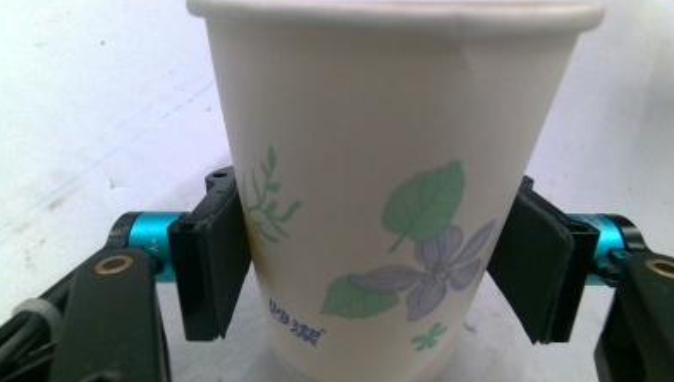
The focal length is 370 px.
Report the depth value at the surface at (516, 277). Measure in cm. A rough figure will do. Reply in plain English.
Estimated at 9 centimeters.
Compared with the surface at (578, 222), is the surface at (40, 252) closer to the camera?
No
Find the depth of the surface at (171, 300). Measure in cm. A rough figure will do. Reply in plain English.
10 centimeters or so.
So which is further, the surface at (229, 295) or the paper cup @ (387, 179)? Reply in plain English.
It's the surface at (229, 295).
Along the viewing direction, how far away is the surface at (57, 97)? Measure in cm. A rough figure will do. Reply in plain English.
I'd estimate 16 centimeters.
Estimate the distance from the camera to the surface at (422, 233). Measure in cm. A rough figure will do. Reply in plain English.
Estimated at 7 centimeters.
